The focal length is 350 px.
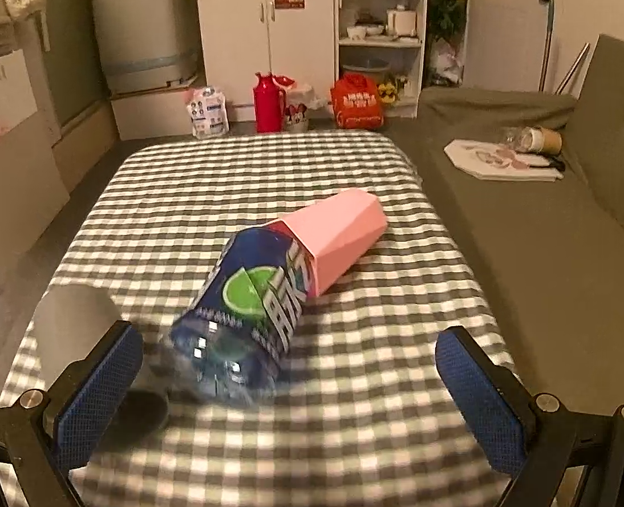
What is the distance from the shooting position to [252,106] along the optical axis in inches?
69.83

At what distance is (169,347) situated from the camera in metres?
0.237

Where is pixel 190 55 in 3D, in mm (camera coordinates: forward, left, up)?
(1581, 643, 1048)

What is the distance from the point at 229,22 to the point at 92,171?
40.67 inches

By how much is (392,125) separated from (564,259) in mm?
1403

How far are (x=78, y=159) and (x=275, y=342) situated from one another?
1707 mm

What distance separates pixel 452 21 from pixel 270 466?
6.916 feet

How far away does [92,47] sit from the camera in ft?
4.485

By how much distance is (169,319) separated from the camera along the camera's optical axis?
0.840 ft

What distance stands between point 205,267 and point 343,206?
0.427 feet

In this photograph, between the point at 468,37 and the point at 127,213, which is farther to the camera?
the point at 468,37

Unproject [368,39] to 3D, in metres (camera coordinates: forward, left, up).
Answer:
(1.613, -0.317, 1.130)

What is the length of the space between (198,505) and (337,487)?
80 millimetres

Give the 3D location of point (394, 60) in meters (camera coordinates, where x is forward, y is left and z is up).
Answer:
(1.788, -0.496, 1.106)

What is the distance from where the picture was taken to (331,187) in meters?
0.391

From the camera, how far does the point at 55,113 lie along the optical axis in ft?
3.867

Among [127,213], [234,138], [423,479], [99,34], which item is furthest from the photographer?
[99,34]

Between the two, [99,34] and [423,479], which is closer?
[423,479]

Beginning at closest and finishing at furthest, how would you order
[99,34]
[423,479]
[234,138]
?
[423,479] → [234,138] → [99,34]

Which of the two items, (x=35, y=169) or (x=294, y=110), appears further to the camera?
(x=294, y=110)

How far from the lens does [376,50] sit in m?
1.741

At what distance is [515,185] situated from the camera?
77.5 centimetres

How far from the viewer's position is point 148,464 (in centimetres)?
17.1
